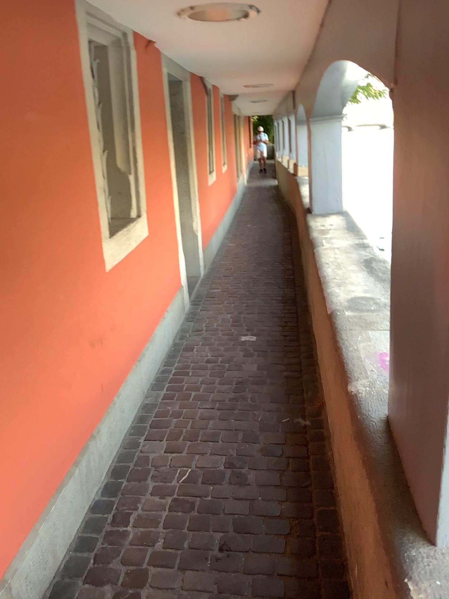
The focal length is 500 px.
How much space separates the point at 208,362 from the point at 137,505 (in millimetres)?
1324

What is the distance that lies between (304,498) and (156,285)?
184 centimetres

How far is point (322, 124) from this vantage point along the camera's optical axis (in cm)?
459

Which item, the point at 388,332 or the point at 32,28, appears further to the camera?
the point at 32,28

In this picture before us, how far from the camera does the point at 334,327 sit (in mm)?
2154

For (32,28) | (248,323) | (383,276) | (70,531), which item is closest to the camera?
(32,28)

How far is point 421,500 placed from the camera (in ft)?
3.32

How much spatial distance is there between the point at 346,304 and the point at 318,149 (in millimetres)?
2730

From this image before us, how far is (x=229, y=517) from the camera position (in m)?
1.90

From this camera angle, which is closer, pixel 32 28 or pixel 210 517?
pixel 32 28

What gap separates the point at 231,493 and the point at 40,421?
0.83 metres

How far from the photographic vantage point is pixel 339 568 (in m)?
1.64

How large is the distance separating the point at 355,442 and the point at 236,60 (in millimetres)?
3504

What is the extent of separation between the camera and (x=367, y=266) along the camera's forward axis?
290 centimetres

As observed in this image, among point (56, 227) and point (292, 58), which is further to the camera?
point (292, 58)

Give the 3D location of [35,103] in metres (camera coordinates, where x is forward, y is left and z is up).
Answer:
(1.67, 0.64, 0.65)

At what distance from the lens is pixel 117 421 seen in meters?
2.37

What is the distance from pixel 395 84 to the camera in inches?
42.7

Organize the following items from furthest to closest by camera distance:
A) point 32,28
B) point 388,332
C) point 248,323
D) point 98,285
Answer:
point 248,323 → point 98,285 → point 32,28 → point 388,332

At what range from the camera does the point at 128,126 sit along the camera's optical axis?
2951 millimetres

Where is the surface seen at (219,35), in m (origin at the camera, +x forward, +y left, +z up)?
(3.01, 0.03, 1.58)

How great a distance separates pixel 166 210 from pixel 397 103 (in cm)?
276

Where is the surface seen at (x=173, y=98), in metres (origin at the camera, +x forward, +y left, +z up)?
(4.25, 0.45, 1.70)
